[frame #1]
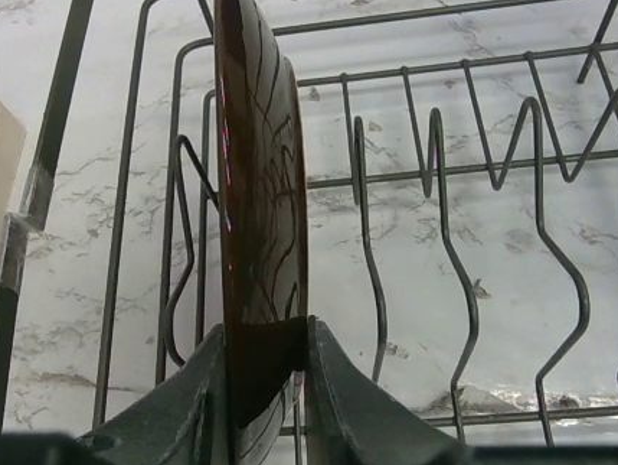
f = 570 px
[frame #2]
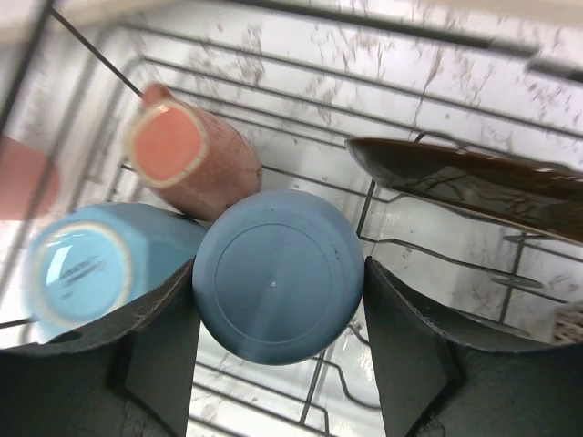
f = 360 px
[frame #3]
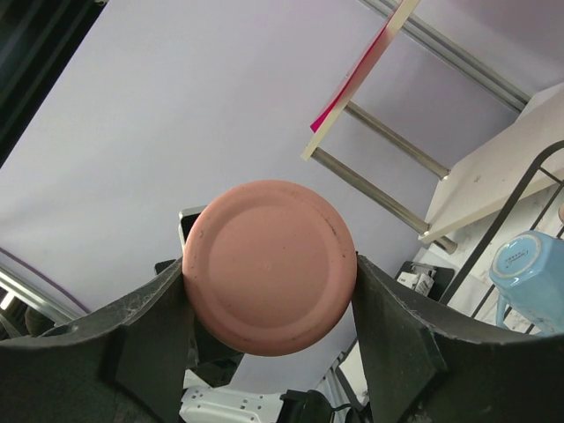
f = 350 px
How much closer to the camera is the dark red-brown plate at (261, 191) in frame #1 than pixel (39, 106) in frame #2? 7.4 inches
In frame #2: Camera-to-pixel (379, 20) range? 7.0 inches
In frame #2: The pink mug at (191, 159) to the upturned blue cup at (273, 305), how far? 3.9 inches
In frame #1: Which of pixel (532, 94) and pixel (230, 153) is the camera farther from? Pixel (532, 94)
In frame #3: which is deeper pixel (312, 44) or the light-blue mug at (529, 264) Pixel (312, 44)
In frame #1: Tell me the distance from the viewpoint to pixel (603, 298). 9.8 inches
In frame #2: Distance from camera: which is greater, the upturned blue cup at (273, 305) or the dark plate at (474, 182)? The dark plate
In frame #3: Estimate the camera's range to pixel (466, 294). 21.6 inches
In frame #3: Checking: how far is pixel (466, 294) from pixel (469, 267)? 7.2 inches
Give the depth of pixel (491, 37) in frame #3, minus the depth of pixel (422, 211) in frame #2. 16.7 inches
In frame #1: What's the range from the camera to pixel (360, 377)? 4.0 inches
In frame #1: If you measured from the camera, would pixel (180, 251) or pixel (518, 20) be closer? Pixel (180, 251)
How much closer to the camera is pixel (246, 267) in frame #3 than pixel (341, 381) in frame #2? 5.7 inches
